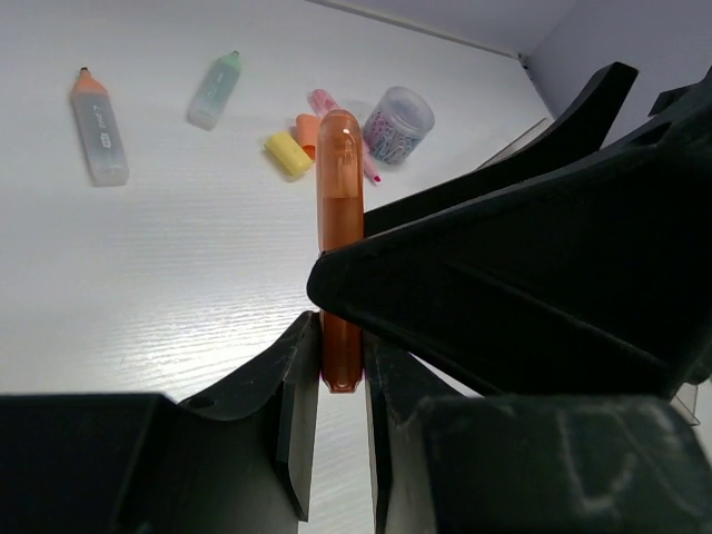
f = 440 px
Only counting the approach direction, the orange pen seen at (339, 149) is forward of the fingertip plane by 0.5 inches.
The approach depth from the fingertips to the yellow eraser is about 9.4 inches.
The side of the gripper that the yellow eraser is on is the left.
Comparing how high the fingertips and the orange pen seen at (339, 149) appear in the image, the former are lower.
